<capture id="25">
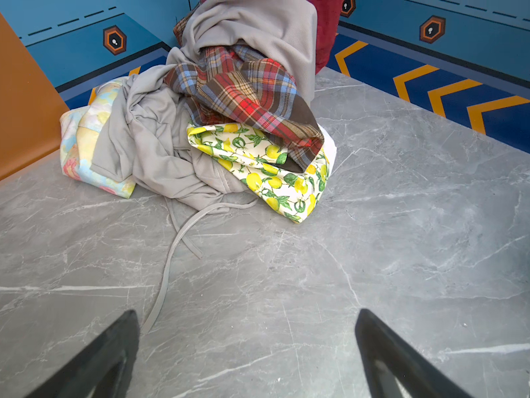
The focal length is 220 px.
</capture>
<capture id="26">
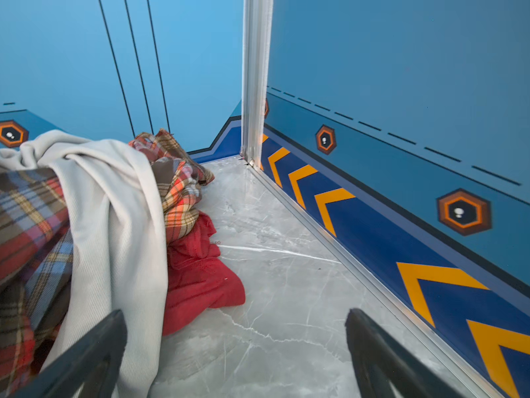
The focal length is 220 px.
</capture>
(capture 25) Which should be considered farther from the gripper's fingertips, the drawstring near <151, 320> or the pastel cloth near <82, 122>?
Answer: the pastel cloth
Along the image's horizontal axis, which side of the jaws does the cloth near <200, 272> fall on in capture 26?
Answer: left
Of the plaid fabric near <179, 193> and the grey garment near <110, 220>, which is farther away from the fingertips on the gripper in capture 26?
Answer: the plaid fabric
